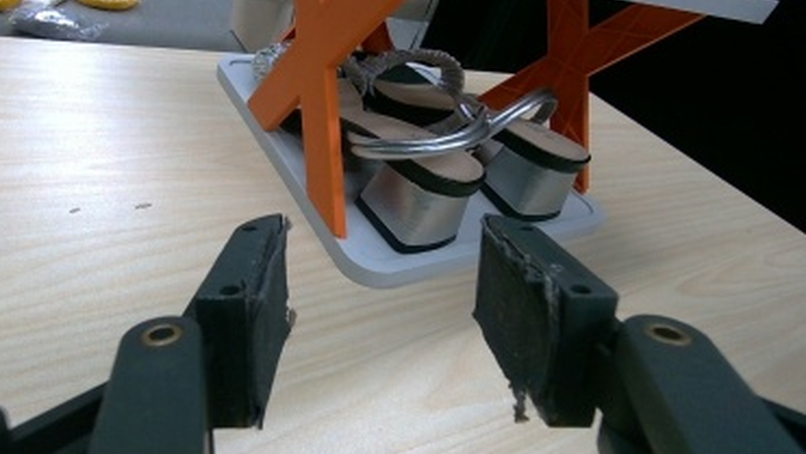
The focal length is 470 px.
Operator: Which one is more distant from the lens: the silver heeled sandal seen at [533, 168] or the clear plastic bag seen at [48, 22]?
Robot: clear plastic bag
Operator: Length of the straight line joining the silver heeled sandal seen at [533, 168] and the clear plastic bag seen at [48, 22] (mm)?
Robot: 1848
